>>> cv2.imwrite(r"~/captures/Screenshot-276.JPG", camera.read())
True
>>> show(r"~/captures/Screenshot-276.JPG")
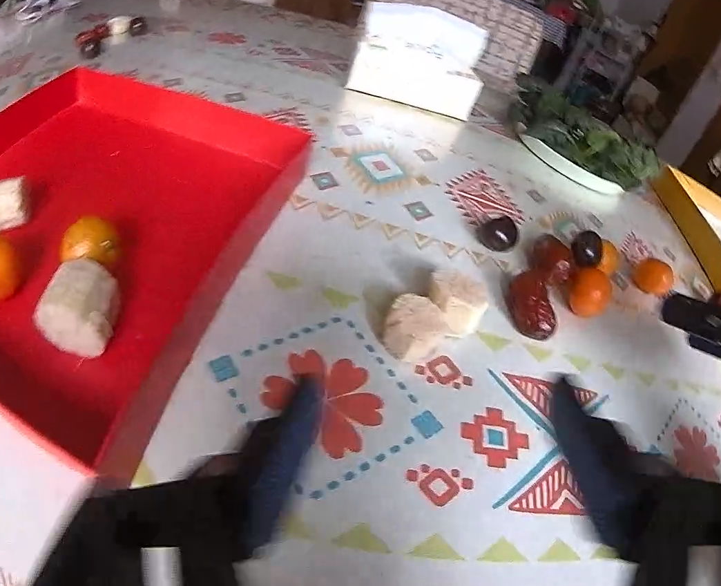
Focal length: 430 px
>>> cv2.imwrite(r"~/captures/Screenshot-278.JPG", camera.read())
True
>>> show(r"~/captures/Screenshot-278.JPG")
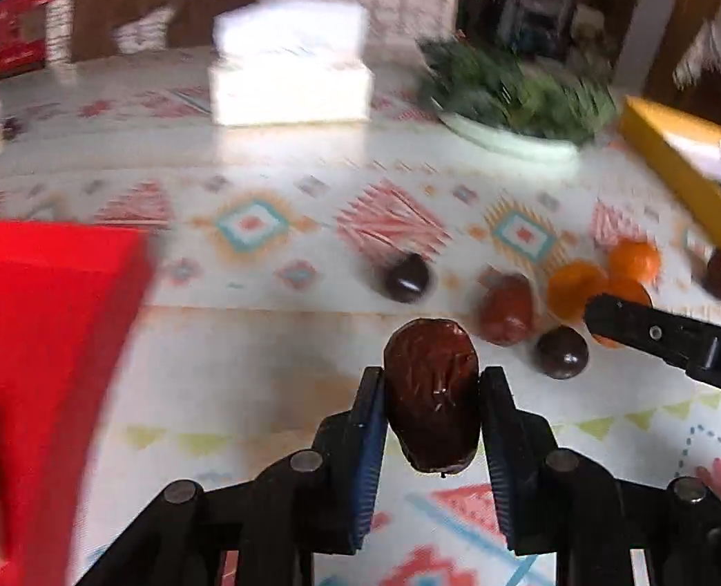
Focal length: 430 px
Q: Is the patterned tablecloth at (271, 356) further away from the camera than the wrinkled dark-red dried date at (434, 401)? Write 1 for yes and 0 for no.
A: 1
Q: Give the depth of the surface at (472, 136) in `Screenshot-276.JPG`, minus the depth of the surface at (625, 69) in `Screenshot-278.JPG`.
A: -1863 mm
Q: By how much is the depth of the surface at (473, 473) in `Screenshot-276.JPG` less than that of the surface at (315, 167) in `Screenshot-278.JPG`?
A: 137 mm
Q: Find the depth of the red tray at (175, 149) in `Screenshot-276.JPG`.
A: about 270 mm
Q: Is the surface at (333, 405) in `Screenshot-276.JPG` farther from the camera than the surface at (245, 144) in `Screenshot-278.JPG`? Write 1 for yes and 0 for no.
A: 0
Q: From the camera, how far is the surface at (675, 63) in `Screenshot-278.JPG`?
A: about 1766 mm
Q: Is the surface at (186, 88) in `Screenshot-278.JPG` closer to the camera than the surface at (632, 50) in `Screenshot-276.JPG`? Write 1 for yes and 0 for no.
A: 1
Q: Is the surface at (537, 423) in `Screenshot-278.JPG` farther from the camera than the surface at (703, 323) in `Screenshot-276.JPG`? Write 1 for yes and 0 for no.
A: 0
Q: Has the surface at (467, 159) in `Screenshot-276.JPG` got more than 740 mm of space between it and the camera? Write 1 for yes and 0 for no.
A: 0
